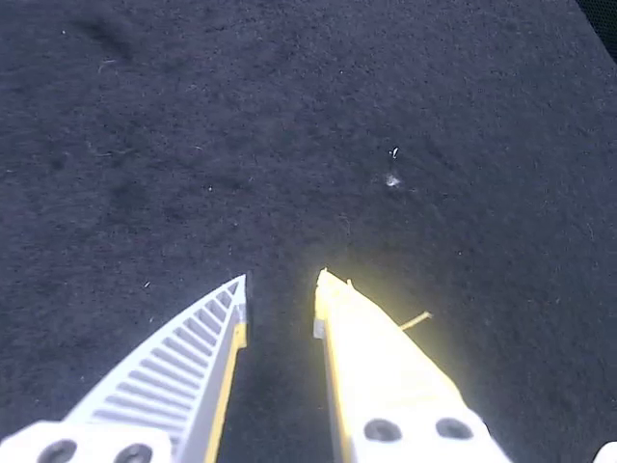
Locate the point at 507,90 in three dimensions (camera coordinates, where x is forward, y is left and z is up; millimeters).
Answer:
(294, -134, 95)

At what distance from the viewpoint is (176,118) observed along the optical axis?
0.648 ft

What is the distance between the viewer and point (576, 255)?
0.270m

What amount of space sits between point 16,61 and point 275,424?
180 mm

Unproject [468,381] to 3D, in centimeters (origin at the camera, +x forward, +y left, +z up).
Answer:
(21.3, -7.8, -7.3)

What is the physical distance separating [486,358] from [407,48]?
186 millimetres

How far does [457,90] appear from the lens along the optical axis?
276 mm

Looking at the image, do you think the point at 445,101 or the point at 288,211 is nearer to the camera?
the point at 288,211

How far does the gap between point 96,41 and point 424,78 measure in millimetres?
181

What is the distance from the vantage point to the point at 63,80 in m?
0.182

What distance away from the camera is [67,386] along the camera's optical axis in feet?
0.494

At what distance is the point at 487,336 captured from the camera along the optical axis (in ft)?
0.742

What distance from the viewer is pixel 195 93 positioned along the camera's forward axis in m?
0.205

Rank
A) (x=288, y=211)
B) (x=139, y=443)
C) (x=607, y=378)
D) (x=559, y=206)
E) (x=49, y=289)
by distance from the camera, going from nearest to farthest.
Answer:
(x=139, y=443)
(x=49, y=289)
(x=288, y=211)
(x=607, y=378)
(x=559, y=206)

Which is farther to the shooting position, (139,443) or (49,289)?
(49,289)

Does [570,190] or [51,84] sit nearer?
[51,84]

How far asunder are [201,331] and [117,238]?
82 mm

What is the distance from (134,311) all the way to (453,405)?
125 mm

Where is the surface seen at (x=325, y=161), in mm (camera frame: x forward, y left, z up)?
(221, -9, 36)

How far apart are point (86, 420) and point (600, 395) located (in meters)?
0.267

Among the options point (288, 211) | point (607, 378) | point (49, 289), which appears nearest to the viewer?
point (49, 289)

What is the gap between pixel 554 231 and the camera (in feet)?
0.884

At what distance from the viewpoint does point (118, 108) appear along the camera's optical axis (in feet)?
0.618
